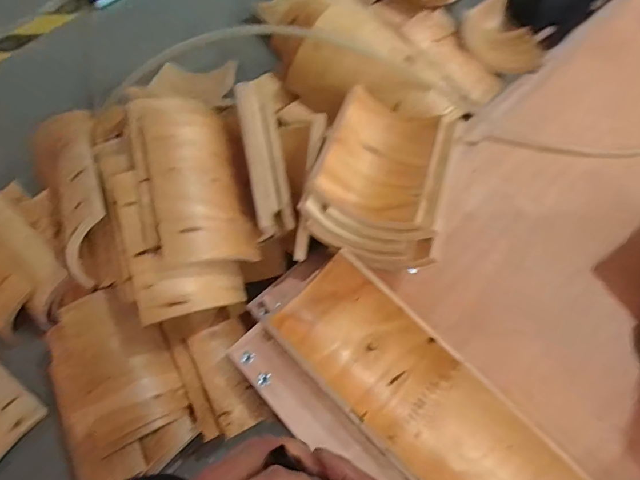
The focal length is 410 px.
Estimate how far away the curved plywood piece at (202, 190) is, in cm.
55.6
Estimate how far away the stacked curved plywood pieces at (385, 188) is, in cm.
55.4
